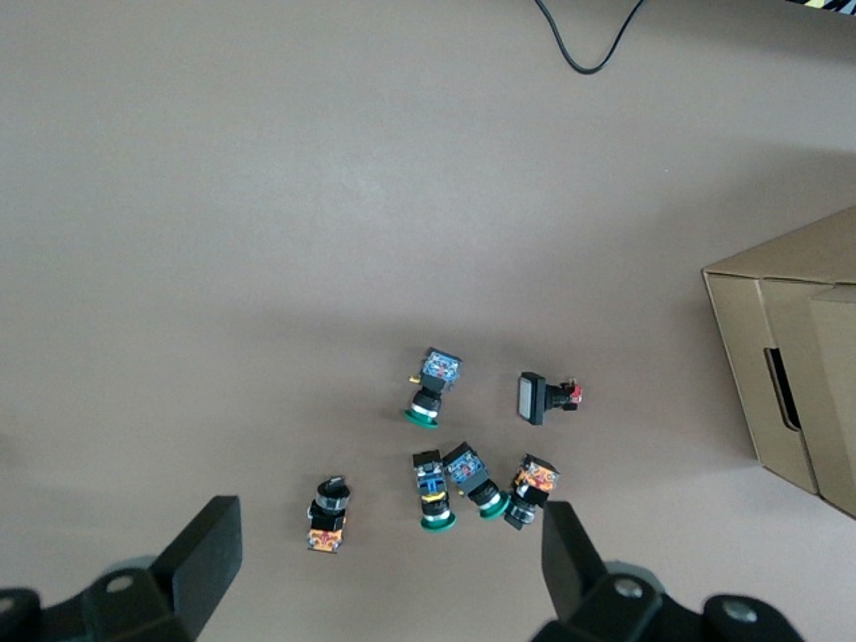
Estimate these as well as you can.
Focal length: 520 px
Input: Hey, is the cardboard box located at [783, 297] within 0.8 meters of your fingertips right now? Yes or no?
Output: yes
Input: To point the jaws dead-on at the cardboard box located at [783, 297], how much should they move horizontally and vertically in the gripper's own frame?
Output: right: 0.319 meters, up: 0.049 meters
